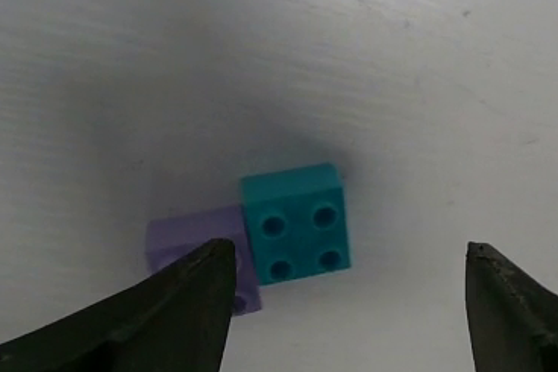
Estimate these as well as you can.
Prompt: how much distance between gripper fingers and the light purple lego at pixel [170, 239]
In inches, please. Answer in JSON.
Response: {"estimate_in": 2.7}

